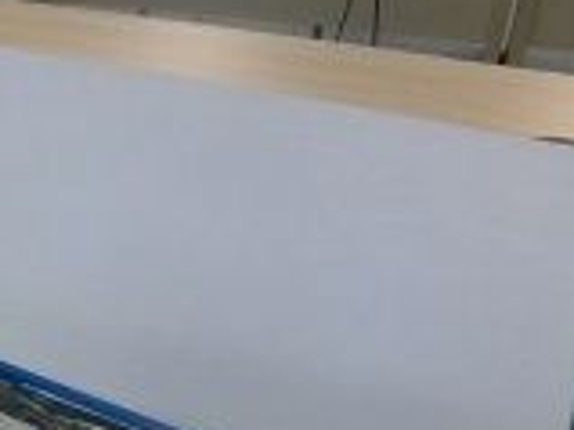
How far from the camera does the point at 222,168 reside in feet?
0.876

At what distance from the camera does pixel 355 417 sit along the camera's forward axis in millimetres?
180

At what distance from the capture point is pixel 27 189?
0.253 meters

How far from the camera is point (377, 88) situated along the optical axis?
36.6 cm

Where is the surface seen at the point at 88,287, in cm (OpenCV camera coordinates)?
(-5.6, 2.0, 21.4)

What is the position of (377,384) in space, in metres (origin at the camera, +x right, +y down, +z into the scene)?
(0.021, 0.040, 0.189)

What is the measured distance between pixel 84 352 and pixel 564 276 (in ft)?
0.427

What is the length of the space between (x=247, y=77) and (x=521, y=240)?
0.574ft

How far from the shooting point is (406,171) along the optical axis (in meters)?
0.267

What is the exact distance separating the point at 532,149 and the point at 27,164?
0.171 metres

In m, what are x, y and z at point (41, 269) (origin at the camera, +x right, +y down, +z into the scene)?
(-0.071, 0.015, 0.220)

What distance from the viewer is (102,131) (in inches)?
11.23

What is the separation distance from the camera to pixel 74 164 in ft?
0.874

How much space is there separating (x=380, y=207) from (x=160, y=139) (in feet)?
0.274

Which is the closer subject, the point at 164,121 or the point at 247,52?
the point at 164,121

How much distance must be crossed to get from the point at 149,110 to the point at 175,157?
36mm

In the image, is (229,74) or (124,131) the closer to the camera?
(124,131)

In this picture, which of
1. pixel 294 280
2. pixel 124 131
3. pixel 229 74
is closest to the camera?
pixel 294 280

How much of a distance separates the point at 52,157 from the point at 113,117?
0.033 meters

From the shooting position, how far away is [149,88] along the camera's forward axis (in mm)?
314

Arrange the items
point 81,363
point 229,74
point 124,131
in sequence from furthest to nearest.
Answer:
1. point 229,74
2. point 124,131
3. point 81,363

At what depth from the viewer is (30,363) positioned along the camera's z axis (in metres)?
0.189

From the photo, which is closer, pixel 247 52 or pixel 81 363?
pixel 81 363
